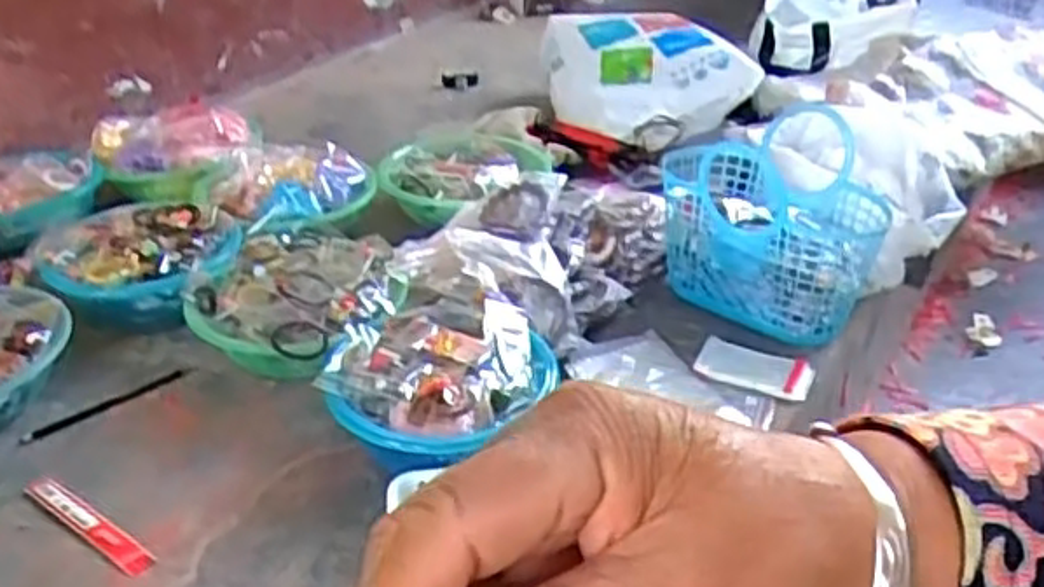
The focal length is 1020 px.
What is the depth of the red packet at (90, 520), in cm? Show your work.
Endpoints: (34, 481), (146, 570)
True size ≈ 13.2 cm
Apparent size = √((146 − 34)² + (570 − 481)²) = 143 px
Depth = focal length × true size / apparent size = 1020 × 13.2 / 143 = 94.2 cm
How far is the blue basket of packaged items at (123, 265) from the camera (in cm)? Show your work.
Endpoints: (28, 250), (239, 249)
True size ≈ 25.3 cm
Apparent size = √((239 − 28)² + (250 − 249)²) = 211 px
Depth = focal length × true size / apparent size = 1020 × 25.3 / 211 = 122.3 cm
